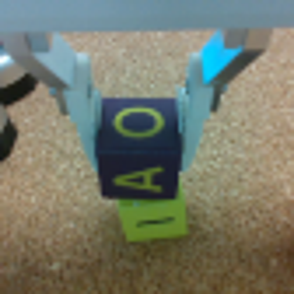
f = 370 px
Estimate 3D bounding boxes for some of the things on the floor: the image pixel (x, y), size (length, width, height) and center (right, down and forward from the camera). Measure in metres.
lime green cube: [141, 218]; [0.035, 0.007, 0.033]; [0.004, 0.038, 0.192] m

